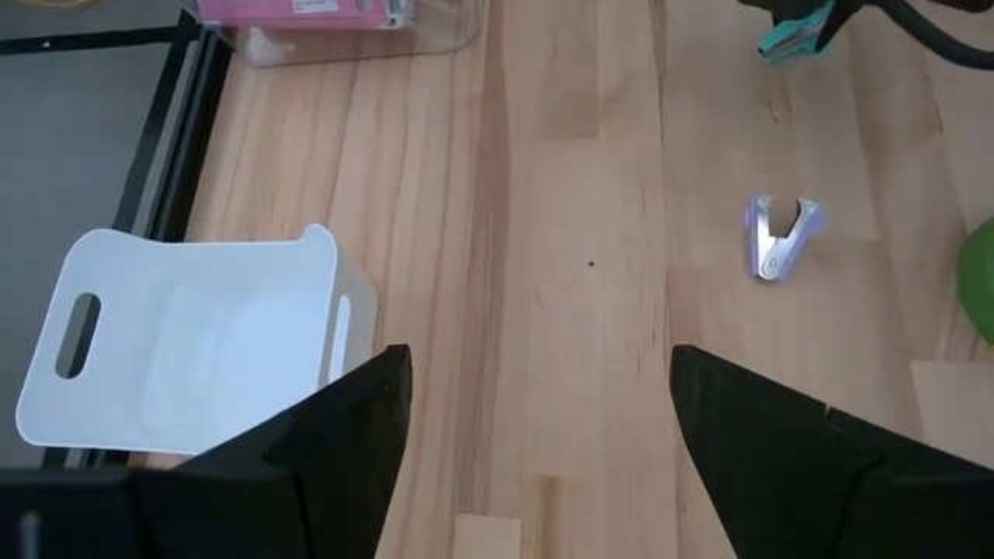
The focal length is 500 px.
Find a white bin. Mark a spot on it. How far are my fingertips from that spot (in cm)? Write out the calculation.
Where the fingertips would meet: at (547, 372), depth ≈ 11.0 cm
White bin: at (236, 320), depth ≈ 38.3 cm
Forward = object depth − fingertip depth = 38.3 − 11.0 = 27.3 cm
Right of the fingertips ≈ -21.3 cm
Down from the fingertips ≈ 0.9 cm
Straight-line distance = √(forward² + right² + down²) = √(27.3² + (-21.3)² + 0.9²) = 34.6 cm
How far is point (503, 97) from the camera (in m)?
0.406
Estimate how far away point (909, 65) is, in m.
0.356
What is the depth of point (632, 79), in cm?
39.0
